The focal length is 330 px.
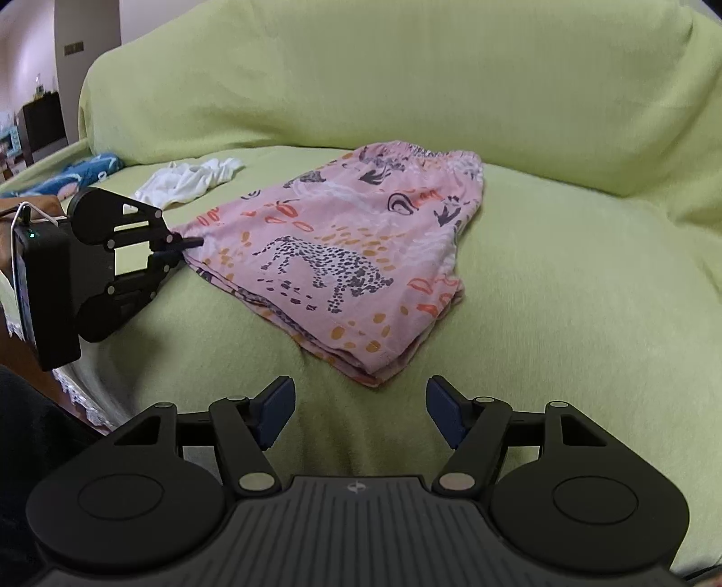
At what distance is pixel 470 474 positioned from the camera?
0.059 metres

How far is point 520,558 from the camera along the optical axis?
3.7 cm

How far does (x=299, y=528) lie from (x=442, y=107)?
2.065 feet

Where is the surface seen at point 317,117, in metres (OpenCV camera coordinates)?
(-0.083, -0.392, 0.619)

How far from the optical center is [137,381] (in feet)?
0.686

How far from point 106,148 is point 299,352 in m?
1.217

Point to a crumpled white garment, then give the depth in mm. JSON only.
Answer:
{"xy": [189, 180], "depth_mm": 476}

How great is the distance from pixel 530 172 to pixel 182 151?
849 mm

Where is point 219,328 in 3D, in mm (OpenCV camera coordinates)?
(-100, 14, 231)

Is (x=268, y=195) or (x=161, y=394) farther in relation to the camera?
(x=268, y=195)

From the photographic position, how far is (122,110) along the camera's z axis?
29.16 inches

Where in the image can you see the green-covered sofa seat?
[563, 317]

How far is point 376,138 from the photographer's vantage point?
608 millimetres

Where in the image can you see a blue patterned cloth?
(76, 175)

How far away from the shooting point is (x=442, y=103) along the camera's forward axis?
0.509 meters

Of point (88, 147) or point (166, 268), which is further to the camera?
point (88, 147)

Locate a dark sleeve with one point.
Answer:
(26, 442)

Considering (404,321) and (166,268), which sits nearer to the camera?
(404,321)

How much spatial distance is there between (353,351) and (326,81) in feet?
1.952

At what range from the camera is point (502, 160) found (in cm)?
53.7

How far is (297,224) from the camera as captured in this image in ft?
1.014
